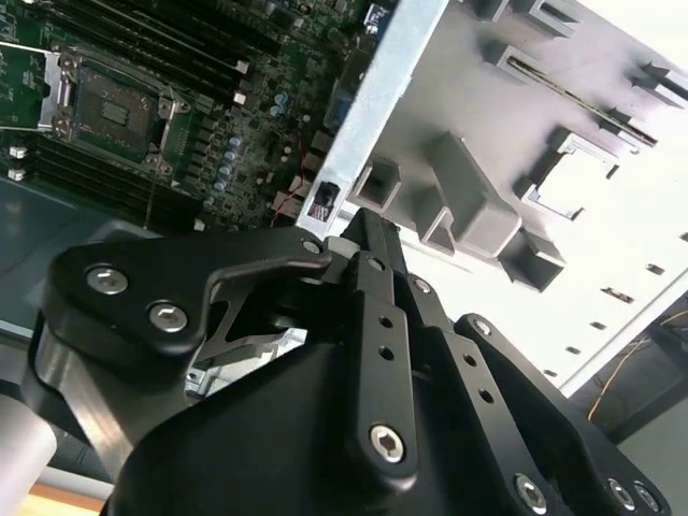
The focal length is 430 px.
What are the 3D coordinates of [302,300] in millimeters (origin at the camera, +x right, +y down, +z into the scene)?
(-10, 11, 109)

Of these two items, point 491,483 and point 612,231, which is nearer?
point 491,483

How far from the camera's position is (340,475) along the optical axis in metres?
0.061

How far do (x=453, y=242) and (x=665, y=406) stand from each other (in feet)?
5.985

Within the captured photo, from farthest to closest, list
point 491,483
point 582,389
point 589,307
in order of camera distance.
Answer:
point 582,389, point 589,307, point 491,483

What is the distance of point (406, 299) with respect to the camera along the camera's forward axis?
118mm

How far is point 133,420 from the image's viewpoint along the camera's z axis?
6.4cm

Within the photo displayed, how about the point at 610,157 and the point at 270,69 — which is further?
the point at 610,157

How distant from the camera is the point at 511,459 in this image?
0.227 feet

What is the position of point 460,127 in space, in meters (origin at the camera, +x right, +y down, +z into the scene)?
(0.095, -0.103, 0.340)

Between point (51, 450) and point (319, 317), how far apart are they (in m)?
0.442

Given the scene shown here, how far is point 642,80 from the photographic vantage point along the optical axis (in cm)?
31.4

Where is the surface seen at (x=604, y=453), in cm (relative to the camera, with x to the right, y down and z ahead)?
(5.3, 4.0, 8.4)

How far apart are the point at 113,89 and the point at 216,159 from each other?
8.9 centimetres

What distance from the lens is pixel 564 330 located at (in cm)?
45.5

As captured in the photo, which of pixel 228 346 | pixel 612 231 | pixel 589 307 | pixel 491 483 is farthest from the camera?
pixel 589 307

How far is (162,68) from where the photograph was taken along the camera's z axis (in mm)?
308

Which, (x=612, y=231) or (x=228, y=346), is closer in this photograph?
(x=228, y=346)

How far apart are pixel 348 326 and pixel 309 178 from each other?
0.246 m

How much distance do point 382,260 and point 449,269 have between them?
30.4 centimetres

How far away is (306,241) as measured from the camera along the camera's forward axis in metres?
0.115

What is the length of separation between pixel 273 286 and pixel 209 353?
0.022 meters

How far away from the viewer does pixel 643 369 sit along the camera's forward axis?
1593 millimetres
